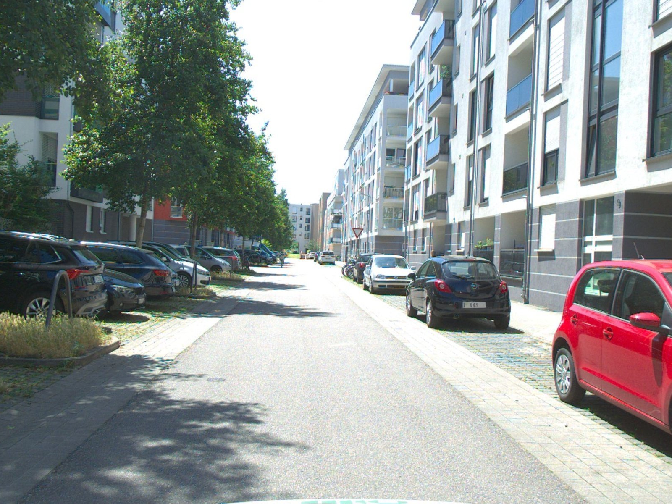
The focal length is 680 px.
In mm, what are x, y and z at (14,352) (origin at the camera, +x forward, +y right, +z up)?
(8243, -3952, -1179)

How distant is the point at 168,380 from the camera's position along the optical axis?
772 centimetres

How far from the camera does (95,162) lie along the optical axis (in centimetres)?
1927

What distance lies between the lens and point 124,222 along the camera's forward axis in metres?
44.9

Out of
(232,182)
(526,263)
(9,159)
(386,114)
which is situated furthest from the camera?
(386,114)

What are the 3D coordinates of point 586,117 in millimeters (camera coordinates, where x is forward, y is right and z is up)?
(18691, 6824, 3502)

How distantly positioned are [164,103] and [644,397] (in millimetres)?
17365

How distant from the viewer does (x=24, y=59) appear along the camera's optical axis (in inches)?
323

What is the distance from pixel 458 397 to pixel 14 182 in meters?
27.3

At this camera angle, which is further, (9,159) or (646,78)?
(9,159)

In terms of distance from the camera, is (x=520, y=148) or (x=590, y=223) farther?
(x=520, y=148)

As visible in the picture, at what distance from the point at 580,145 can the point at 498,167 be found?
757cm

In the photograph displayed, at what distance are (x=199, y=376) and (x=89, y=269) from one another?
4.41m

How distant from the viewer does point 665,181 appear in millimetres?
14472

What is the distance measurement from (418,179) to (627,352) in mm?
38210

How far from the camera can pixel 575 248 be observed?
62.0ft

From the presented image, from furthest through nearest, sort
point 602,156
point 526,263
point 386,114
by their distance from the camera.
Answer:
point 386,114
point 526,263
point 602,156

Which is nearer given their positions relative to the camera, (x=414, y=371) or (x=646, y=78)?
(x=414, y=371)

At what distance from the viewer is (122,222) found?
4010 centimetres

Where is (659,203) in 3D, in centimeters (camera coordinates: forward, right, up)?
(1617, 761, 108)

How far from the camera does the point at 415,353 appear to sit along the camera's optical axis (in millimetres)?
10272

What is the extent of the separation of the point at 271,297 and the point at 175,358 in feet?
42.1

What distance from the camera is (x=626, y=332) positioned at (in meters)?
6.03
